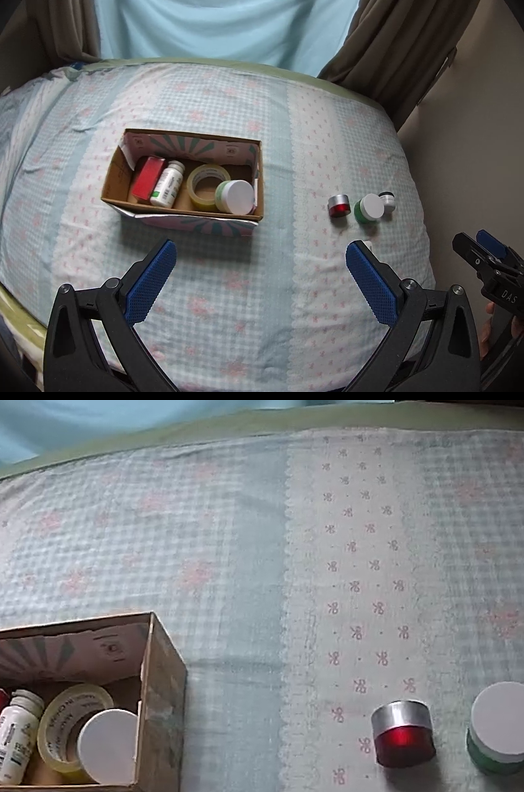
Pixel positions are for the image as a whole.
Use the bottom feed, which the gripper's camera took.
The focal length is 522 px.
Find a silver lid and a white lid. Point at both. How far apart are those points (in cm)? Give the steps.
Silver lid: pixel (401, 715), depth: about 43.4 cm
White lid: pixel (506, 729), depth: about 41.0 cm
Difference across the image: about 8.6 cm
Depth difference = 43.4 - 41.0 = 2.4 cm
Total distance = sqrt(difference across the image^2 + depth difference^2) = sqrt(8.6^2 + 2.4^2) = 8.9 cm
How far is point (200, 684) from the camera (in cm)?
51.9
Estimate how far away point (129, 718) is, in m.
0.424
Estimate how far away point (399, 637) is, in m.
0.523
